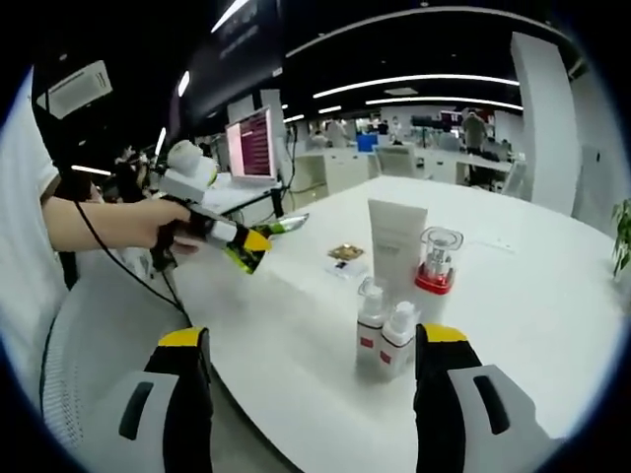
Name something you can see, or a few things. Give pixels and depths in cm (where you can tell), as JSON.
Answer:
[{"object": "round white table", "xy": [552, 325]}, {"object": "white tube", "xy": [395, 246], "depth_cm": 19.0}, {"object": "pale sachet", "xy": [347, 266], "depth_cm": 42.8}, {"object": "clear-capped pump bottle", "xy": [436, 264]}]

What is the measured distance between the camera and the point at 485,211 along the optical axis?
1.870 feet

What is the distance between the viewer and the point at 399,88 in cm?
443.3

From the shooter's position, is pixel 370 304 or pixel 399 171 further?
pixel 399 171

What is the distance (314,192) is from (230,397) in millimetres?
3788

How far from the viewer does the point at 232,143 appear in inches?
28.93

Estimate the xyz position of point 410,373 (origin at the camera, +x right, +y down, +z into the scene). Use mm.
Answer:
(122, 169, 197)

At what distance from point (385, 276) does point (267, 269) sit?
31.0 cm

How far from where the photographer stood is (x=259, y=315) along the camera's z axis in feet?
1.09

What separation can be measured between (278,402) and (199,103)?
970 mm

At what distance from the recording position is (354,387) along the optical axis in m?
0.20

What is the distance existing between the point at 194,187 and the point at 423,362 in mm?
280

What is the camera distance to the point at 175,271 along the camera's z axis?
50.0 cm

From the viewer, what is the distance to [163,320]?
0.33 metres

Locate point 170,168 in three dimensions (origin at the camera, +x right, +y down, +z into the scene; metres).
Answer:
(-0.186, -0.090, 0.216)

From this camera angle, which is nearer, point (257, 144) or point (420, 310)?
point (420, 310)

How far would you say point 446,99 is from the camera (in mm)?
3745

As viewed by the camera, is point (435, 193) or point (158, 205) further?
point (435, 193)
